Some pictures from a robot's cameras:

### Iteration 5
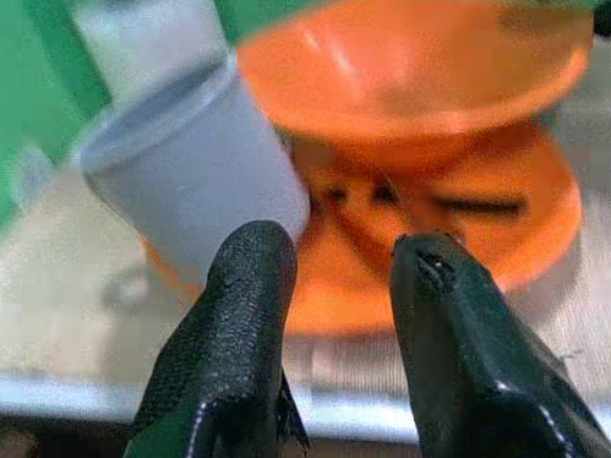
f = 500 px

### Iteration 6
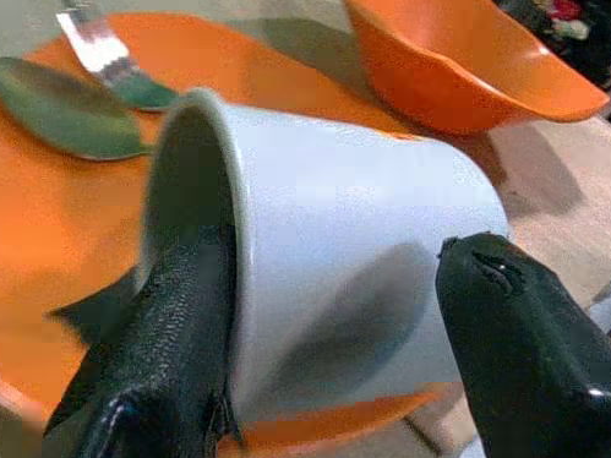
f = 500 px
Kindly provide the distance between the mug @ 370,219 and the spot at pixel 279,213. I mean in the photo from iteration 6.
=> In the real scene, the mug @ 370,219 and the spot at pixel 279,213 are separated by 0.022 meters, point to point.
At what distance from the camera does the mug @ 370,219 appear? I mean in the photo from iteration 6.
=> The estimated depth of the mug @ 370,219 from the camera is 0.103 meters.
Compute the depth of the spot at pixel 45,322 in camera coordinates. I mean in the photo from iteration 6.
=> Along the camera's viewing axis, the spot at pixel 45,322 is 0.143 meters out.
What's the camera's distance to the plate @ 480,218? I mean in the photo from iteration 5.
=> The plate @ 480,218 lies at roughly 0.243 meters from the camera.
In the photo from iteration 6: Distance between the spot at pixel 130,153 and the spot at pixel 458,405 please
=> A straight line from the spot at pixel 130,153 to the spot at pixel 458,405 would be 0.161 meters long.
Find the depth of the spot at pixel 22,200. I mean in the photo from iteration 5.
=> The camera is separated from the spot at pixel 22,200 by 0.357 meters.
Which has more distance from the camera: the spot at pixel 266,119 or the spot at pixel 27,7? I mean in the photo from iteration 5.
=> Ranking the spot at pixel 27,7 and the spot at pixel 266,119 by depth, the farther comes out as the spot at pixel 27,7.
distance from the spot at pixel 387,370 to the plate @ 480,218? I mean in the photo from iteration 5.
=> The vector from the spot at pixel 387,370 to the plate @ 480,218 has a length of 0.089 meters.
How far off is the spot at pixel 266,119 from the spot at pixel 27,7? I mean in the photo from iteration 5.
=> The segment joining the spot at pixel 27,7 and the spot at pixel 266,119 has a length of 0.259 meters.
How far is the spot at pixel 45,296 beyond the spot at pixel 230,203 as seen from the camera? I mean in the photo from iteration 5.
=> The spot at pixel 45,296 is more remote from the camera than the spot at pixel 230,203 by 0.077 meters.
